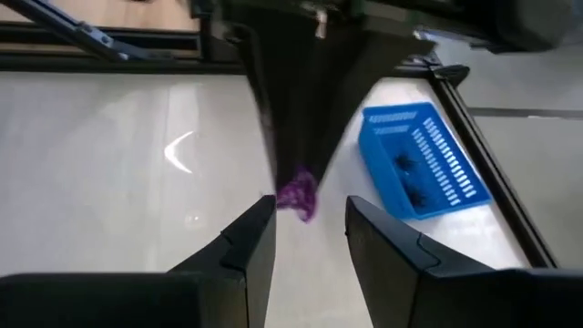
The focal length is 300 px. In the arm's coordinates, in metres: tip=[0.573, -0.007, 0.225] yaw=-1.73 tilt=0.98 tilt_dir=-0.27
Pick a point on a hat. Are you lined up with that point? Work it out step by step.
Hat: pixel (298, 197)
Spot straight below the gripper: (264, 310)
Gap right in the picture ≈ -0.006 m (as if seen from straight overhead; perspective puts the point's pixel right of the landing spot)
Gap up in the picture ≈ 0.011 m
Picture right, in the arm's axes = (cos(yaw), sin(yaw)) = (cos(-1.73), sin(-1.73)) = (-0.159, -0.987)
Picture up, in the arm's axes = (-sin(yaw), cos(yaw)) = (0.987, -0.159)
Move = gap right * picture right + gap up * picture up = -0.006 * (-0.159, -0.987) + 0.011 * (0.987, -0.159) = (0.012, 0.004) m
Goal = tip + move = (0.573, -0.007) + (0.012, 0.004) = (0.585, -0.003) m
Distance to move = sqrt(0.012^2 + 0.004^2) = 0.013 m
Lined up (within 0.02 m)? 0.013 < 0.02, so yes
